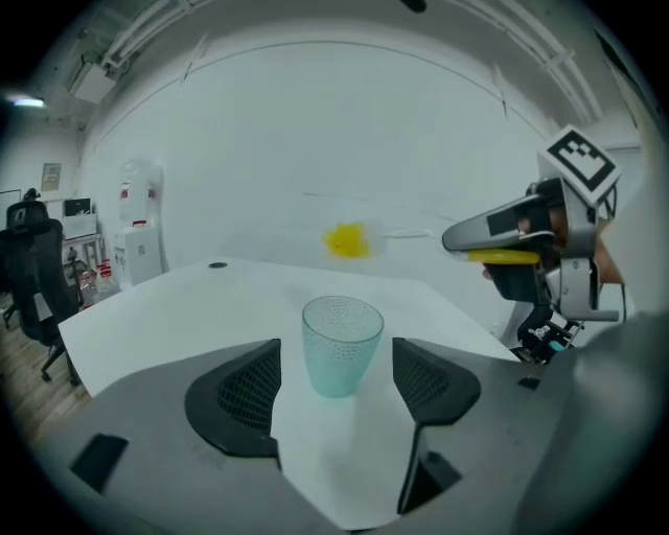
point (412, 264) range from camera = 79.2 cm.
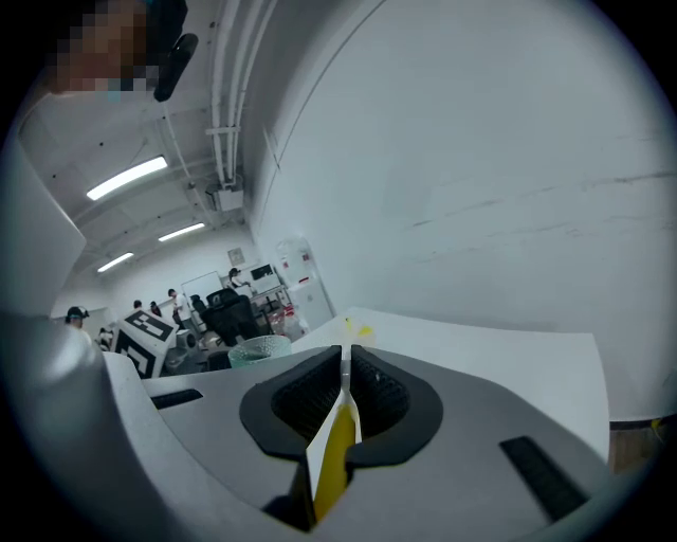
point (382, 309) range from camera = 98.7 cm.
